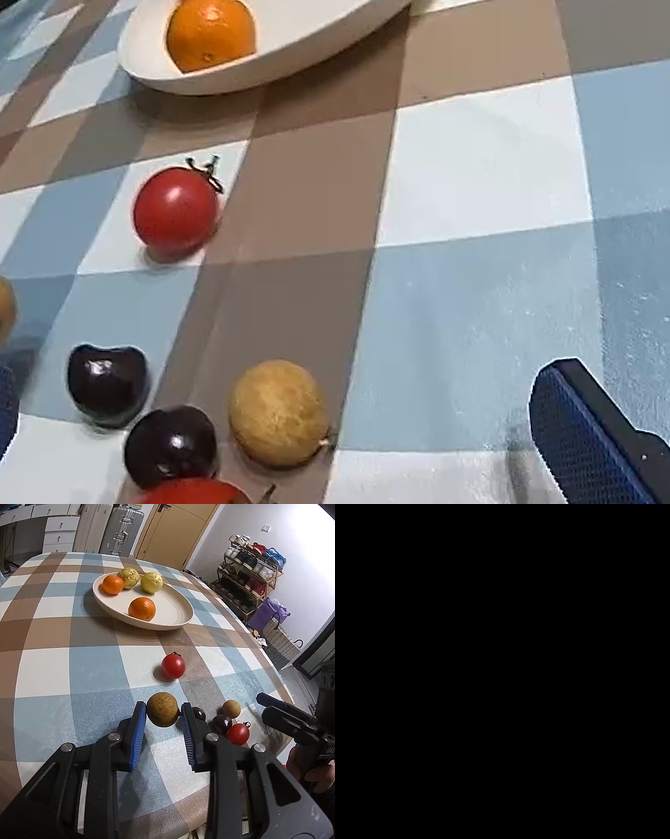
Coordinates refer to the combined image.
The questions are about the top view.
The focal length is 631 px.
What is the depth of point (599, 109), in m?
0.18
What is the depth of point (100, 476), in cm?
17.7
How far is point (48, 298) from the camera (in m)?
0.26
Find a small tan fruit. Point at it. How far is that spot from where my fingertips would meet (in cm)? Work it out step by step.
Where the fingertips would meet: pixel (276, 365), depth ≈ 12.9 cm
Small tan fruit: pixel (279, 413), depth ≈ 14.2 cm
Forward = object depth − fingertip depth = 14.2 − 12.9 = 1.3 cm
Right of the fingertips ≈ 0.1 cm
Down from the fingertips ≈ 1.6 cm
Straight-line distance = √(forward² + right² + down²) = √(1.3² + 0.1² + 1.6²) = 2.1 cm
